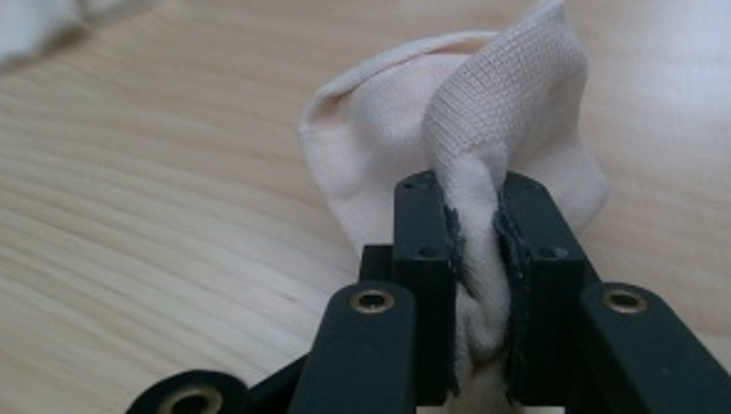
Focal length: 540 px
How much more remote from the camera is point [682, 229] than point [583, 264] in millimetres? Format: JSON
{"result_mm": 76}
What distance is point [623, 333] from the camera at in millimetres? Format: JSON
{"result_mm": 62}
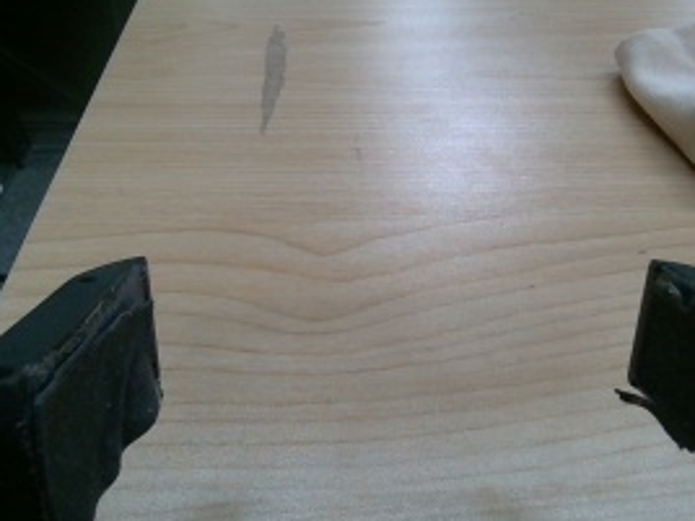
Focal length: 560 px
How much more remote from the camera is point [579, 24] than point [675, 133] in millimetres? Format: JSON
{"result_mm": 80}
What distance is point [115, 416] from the camera at in millimetres? Format: JSON
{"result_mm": 78}
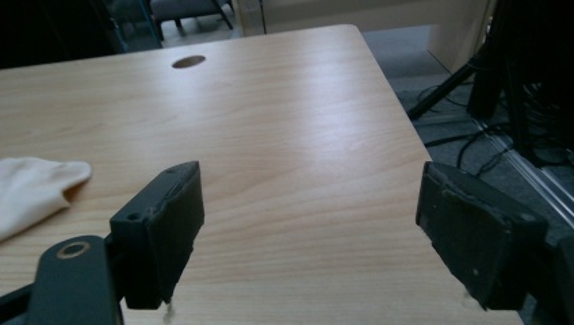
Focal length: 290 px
How much more remote from the camera is point [161, 169] than point [213, 310] in millimetres? Format: JSON
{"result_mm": 93}
What distance is point [207, 69] from the camera at in millimetres? Format: JSON
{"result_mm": 392}
